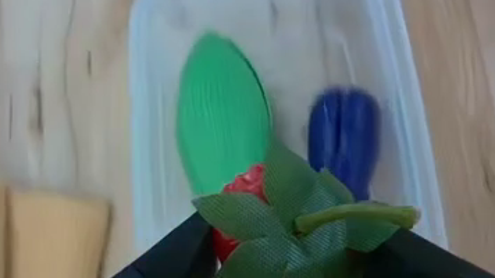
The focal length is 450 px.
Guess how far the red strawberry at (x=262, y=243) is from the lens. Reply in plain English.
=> The red strawberry at (x=262, y=243) is at a depth of 8.9cm.
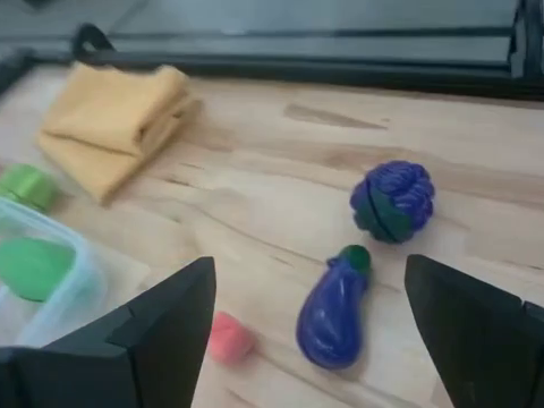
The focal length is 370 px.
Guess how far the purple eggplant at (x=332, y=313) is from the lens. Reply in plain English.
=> The purple eggplant at (x=332, y=313) is at a depth of 19.6cm.
